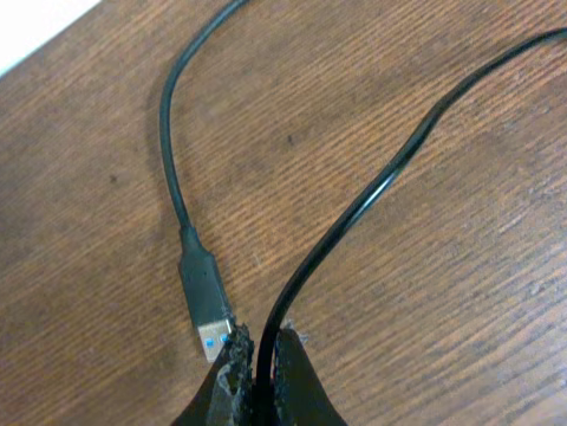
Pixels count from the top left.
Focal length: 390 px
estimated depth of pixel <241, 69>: 15.8 centimeters.
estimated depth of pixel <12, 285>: 16.1 centimeters.
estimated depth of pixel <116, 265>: 15.5 centimeters.
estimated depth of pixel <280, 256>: 14.6 centimeters.
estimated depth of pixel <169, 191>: 15.6 centimeters.
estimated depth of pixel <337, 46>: 15.4 centimeters.
